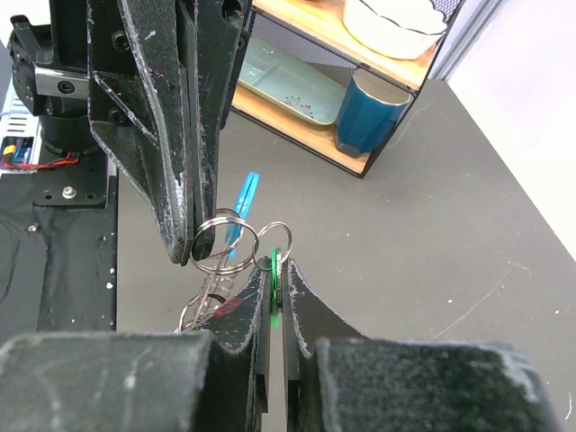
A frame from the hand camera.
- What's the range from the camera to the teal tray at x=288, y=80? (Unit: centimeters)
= 60.2
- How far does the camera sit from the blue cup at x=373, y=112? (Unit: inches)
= 18.4
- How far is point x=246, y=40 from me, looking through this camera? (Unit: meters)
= 0.149
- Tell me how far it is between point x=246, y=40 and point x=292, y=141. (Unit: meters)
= 0.406
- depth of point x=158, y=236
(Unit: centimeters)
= 39.9
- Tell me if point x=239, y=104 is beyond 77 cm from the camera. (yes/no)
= no
